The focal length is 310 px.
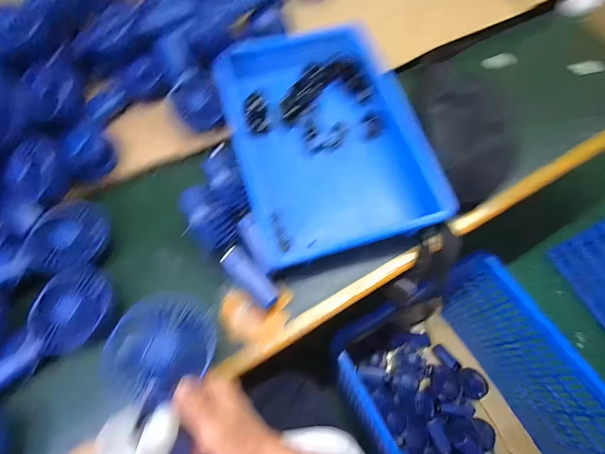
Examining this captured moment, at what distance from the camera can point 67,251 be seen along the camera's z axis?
0.397 meters

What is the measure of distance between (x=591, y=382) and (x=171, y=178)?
93.4 cm

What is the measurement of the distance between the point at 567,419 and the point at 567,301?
56.2cm

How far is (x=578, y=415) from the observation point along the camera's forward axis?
72.5 centimetres

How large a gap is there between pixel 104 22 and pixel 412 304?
3.332ft

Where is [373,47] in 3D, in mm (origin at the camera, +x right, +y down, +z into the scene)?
(123, -309, 549)

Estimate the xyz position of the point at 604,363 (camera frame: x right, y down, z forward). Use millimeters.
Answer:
(1089, 494, 1123)

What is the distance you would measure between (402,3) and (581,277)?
43.07 inches

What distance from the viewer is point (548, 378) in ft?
2.530

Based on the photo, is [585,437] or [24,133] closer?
[24,133]

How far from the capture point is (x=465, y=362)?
1.025 m

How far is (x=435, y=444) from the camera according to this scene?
0.824 m

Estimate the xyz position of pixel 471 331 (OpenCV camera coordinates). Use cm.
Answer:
(52.9, 32.9, 97.9)

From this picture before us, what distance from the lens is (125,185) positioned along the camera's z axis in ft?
1.547

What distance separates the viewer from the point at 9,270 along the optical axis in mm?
382

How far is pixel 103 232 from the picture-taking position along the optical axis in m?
0.427

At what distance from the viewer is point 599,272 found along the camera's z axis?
1.052 metres

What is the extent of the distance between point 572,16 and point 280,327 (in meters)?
0.873

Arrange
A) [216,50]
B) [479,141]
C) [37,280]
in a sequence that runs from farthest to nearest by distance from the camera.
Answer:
[216,50], [479,141], [37,280]

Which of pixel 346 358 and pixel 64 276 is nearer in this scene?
pixel 64 276

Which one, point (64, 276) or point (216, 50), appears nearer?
point (64, 276)

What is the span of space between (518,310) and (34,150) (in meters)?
0.987

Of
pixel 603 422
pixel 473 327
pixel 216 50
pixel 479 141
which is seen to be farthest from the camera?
pixel 473 327
